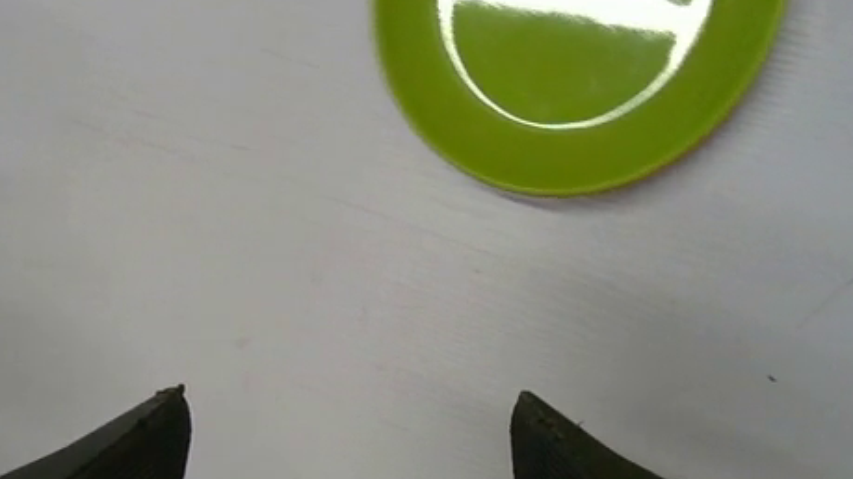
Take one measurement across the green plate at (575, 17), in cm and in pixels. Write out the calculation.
Actual size: about 14.6 cm
Edges: (376, 31), (774, 31)
Apparent size = 774 - 376 = 398 px
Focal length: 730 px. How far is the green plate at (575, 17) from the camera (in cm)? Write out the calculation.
Distance from the camera = focal length * actual size / apparent size = 730 * 14.6 / 398 = 26.8 cm
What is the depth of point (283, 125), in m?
0.348
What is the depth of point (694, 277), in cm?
29.1
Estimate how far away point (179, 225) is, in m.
0.381
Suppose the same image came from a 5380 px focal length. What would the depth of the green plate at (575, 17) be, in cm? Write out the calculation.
Distance from the camera = focal length * actual size / apparent size = 5380 * 14.6 / 398 = 197.4 cm
